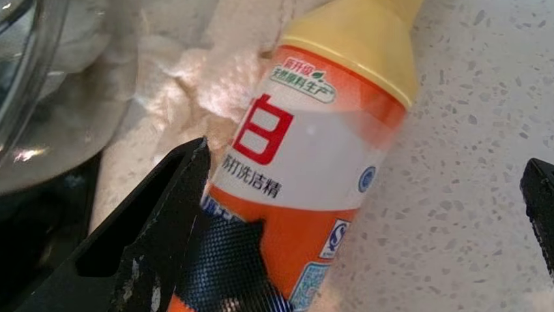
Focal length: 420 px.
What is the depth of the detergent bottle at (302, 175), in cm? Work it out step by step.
Physical span ≈ 5.0 cm
Opposite edges: (232, 140), (360, 204)
Span in pixels = √((360 - 232)² + (204 - 140)²) = 143 px
Distance from the camera = focal length × physical span / span in pixels = 420 × 5.0 / 143 = 14.7 cm
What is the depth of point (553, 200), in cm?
10.5
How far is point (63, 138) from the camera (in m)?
0.17
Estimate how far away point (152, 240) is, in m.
0.09
